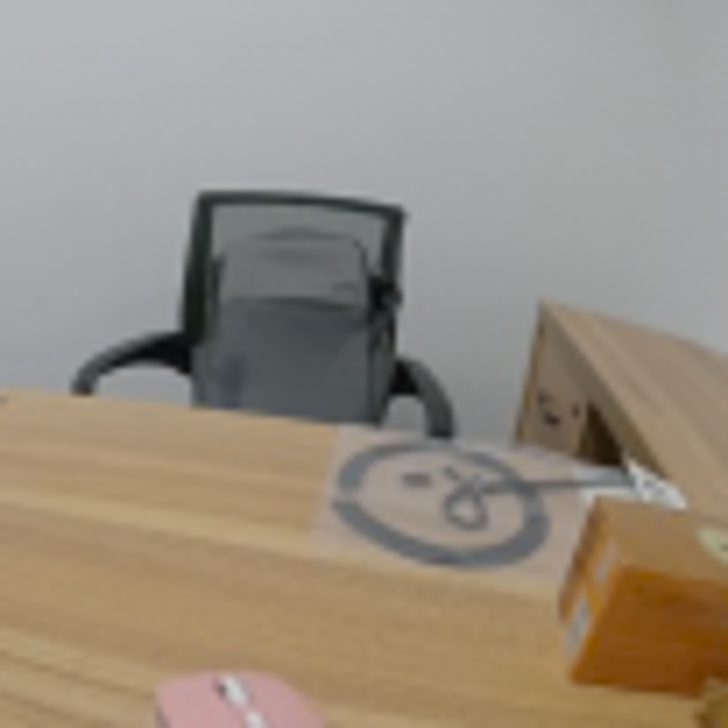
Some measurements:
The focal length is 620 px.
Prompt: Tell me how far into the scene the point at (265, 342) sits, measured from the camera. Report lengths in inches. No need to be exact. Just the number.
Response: 42

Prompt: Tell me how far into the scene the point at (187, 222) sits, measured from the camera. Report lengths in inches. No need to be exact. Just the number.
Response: 64

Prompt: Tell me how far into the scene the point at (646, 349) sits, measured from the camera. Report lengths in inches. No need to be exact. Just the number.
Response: 41

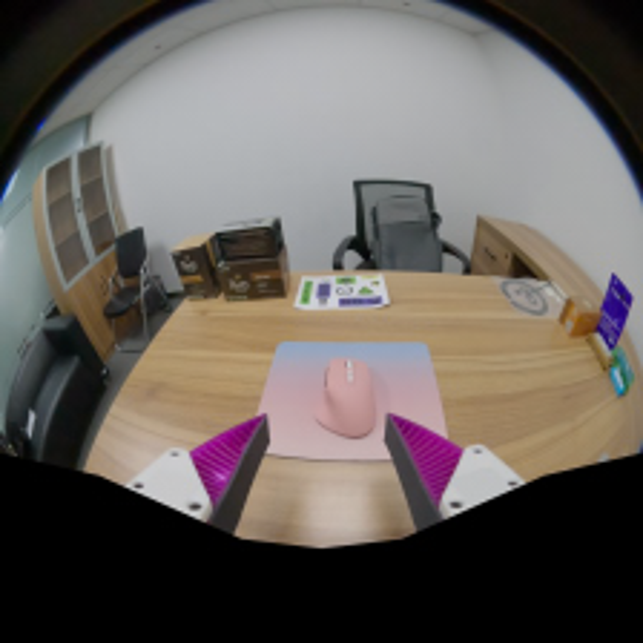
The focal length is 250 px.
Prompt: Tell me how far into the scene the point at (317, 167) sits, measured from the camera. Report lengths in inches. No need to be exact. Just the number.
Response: 56

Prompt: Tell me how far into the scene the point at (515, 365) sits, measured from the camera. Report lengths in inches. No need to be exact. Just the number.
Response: 13

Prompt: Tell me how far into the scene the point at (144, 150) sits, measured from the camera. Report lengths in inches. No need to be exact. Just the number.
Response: 50

